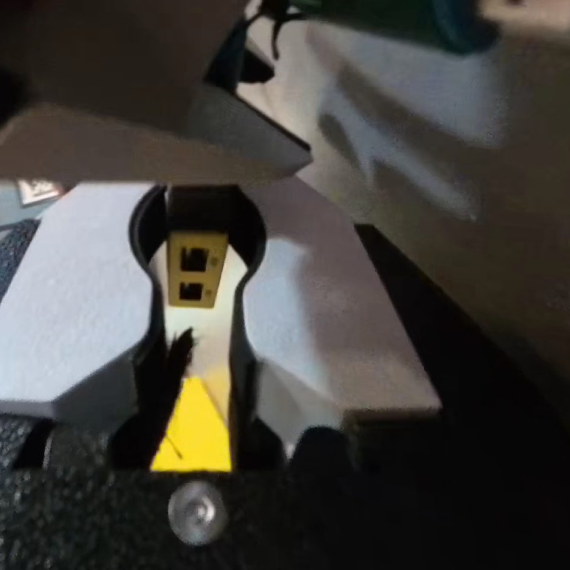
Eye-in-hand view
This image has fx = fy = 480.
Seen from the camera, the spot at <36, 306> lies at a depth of 2.9 in.
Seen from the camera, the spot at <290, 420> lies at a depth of 3.0 in.
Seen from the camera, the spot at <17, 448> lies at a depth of 2.3 in.
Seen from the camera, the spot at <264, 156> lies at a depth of 2.8 in.
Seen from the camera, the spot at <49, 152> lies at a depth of 1.7 in.
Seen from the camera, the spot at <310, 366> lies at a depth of 2.9 in.
